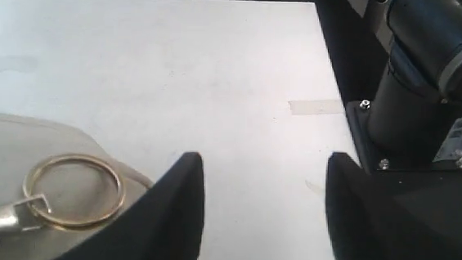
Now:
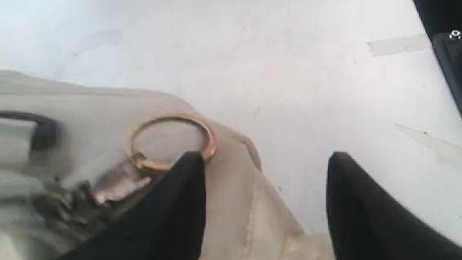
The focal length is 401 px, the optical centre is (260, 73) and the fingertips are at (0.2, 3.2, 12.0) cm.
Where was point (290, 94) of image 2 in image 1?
[209, 142]
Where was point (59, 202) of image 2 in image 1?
out of view
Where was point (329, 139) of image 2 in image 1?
[241, 190]
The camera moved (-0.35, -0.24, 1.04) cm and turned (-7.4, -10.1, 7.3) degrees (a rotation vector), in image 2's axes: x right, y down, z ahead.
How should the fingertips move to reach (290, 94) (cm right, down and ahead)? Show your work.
In image 1: (209, 142)
Lens distortion: small
Corrected for the turn = (209, 142) rotated by (7.4, 10.1, -7.3) degrees = (286, 91)
Parallax in x = 286 - 290 = -4 px, too small to triangulate
Depth: about 38.4 cm
Right of the camera = (x - centre x) * depth / focal length = (290 - 260) * 38.4 / 401 = 2.9 cm
Down from the camera = (y - centre y) * depth / focal length = (94 - 73) * 38.4 / 401 = 2.0 cm
Offset = (right, down, depth) - fingertips = (2.9, 2.0, 38.4) - (0.2, 3.2, 12.0) = (2.7, -1.2, 26.4) cm
If I closed now, would that point be between the fingertips? no
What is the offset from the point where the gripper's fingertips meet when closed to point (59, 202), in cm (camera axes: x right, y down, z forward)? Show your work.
In image 1: out of view, so can't triangulate
Depth: about 13.8 cm
Right of the camera = (x - centre x) * depth / focal length = (59 - 260) * 13.8 / 401 = -6.9 cm
Down from the camera = (y - centre y) * depth / focal length = (202 - 73) * 13.8 / 401 = 4.4 cm
Offset = (right, down, depth) - fingertips = (-6.9, 4.4, 13.8) - (0.2, 3.2, 12.0) = (-7.1, 1.2, 1.8) cm
If I closed now, would that point be between the fingertips? no
